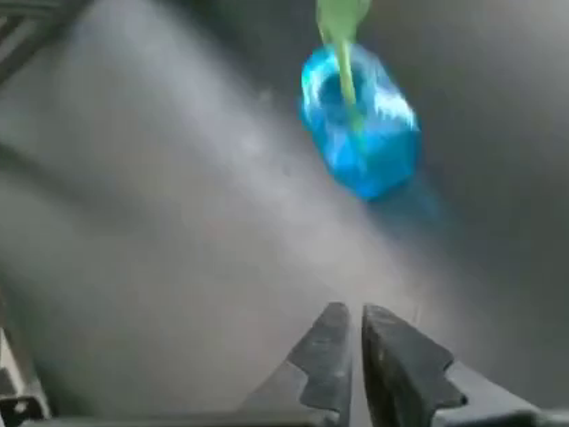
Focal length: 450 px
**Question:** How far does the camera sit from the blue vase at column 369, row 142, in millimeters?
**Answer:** Looks like 292 mm.

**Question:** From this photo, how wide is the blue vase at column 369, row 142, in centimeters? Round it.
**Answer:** Something like 7 cm.

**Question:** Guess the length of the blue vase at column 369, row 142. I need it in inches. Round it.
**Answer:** I'd guess 5 in.

